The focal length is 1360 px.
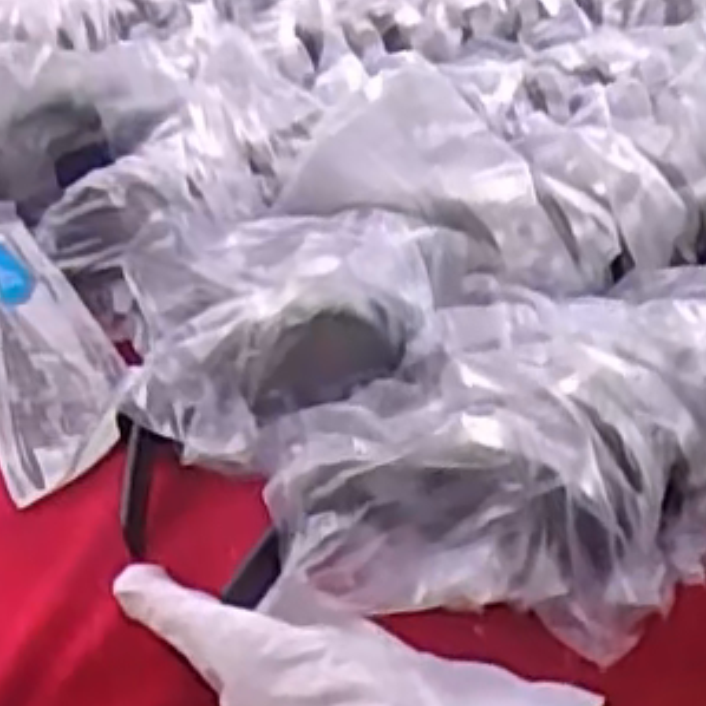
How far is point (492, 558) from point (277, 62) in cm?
37.3

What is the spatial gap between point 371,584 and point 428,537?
27mm

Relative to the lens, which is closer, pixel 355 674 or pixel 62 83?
pixel 355 674

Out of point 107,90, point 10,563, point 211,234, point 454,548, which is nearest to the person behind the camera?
point 454,548

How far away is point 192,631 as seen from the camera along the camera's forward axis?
17.50 inches

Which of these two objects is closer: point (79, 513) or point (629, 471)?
point (629, 471)

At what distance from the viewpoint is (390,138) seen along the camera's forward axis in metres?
0.635

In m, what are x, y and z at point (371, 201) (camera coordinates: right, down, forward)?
(0.008, -0.066, 0.595)

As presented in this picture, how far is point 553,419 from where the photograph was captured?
47.1 centimetres

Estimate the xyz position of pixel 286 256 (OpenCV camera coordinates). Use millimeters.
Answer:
(-28, -41, 581)

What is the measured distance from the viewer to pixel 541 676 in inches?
17.87

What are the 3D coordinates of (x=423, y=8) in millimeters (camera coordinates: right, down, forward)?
(42, -206, 822)

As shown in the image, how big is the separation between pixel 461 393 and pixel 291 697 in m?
0.127

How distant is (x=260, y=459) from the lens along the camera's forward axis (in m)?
0.513

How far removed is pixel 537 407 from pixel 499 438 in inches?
0.95

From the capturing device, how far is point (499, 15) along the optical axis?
0.834 metres

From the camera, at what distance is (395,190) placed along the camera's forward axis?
598 millimetres

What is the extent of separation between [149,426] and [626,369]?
183 millimetres

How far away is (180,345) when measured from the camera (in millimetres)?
540

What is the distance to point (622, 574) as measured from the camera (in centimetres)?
45.8

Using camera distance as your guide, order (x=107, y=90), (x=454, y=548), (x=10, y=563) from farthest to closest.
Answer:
(x=107, y=90), (x=10, y=563), (x=454, y=548)

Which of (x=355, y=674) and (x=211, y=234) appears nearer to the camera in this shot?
(x=355, y=674)

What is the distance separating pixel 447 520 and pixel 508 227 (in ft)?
0.574
